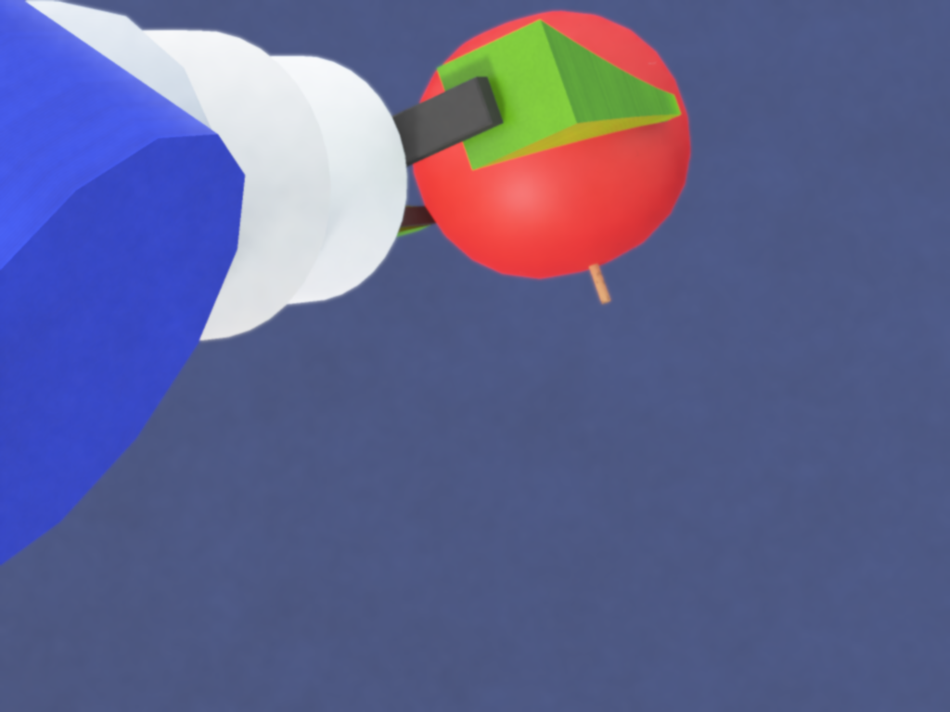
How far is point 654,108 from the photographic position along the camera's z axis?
0.893m

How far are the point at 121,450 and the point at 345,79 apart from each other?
0.130m

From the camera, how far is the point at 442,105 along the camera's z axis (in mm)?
823

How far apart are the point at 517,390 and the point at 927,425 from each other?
0.228 metres

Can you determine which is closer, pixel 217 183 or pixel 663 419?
pixel 217 183

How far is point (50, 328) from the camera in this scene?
666 mm

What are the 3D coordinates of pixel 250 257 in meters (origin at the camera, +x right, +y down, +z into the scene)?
(-0.047, -0.021, 0.765)

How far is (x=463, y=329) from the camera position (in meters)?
2.041

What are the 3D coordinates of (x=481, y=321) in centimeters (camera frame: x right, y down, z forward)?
(0.3, -2.0, 204.3)

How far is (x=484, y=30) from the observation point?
2.132 metres

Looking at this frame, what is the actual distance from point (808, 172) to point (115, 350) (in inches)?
55.69

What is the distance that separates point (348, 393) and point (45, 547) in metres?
0.188

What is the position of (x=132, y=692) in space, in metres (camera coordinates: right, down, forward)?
(-0.183, 0.180, 1.943)

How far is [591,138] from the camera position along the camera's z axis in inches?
35.79

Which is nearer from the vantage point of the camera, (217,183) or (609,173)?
(217,183)

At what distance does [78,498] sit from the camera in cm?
72.5

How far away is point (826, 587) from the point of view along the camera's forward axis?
1.965 metres

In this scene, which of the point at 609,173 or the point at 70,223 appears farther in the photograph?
the point at 609,173

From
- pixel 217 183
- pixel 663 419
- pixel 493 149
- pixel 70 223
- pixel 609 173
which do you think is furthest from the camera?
pixel 663 419

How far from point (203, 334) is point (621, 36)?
0.191 meters

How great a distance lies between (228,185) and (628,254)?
1.371 metres

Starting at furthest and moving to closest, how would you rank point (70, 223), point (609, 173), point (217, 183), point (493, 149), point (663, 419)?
point (663, 419)
point (609, 173)
point (493, 149)
point (217, 183)
point (70, 223)

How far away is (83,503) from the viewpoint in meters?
1.995
